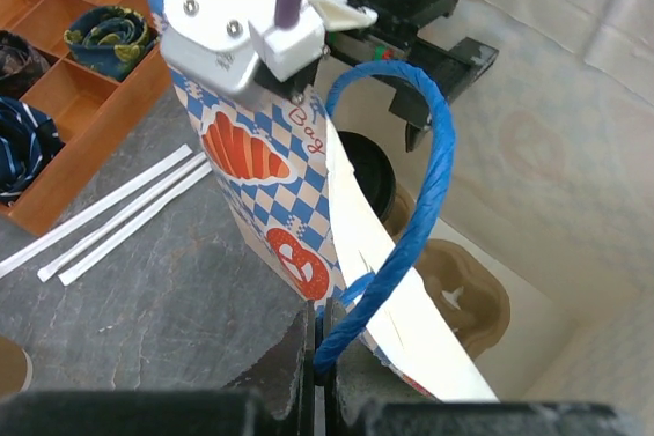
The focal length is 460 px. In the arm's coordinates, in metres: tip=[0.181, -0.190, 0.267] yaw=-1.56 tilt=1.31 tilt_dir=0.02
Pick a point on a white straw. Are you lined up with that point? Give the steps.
White straw: pixel (53, 236)
Where the gripper would land, going straight down: (341, 403)
Offset right in the image ≈ -0.287 m
Offset up in the image ≈ 0.163 m
Image right, in the arm's axes = (cos(yaw), sin(yaw)) = (cos(-1.56), sin(-1.56)) = (0.011, -1.000)
Image up, in the arm's axes = (-sin(yaw), cos(yaw)) = (1.000, 0.011)
Move = offset right * image right + offset up * image up = -0.287 * (0.011, -1.000) + 0.163 * (1.000, 0.011) = (0.160, 0.289) m
Target = tip + move = (0.181, -0.190) + (0.160, 0.289) = (0.341, 0.099) m
Distance to move = sqrt(0.160^2 + 0.289^2) = 0.330 m
Lined up (within 0.02 m)? 0.330 >= 0.02, so no
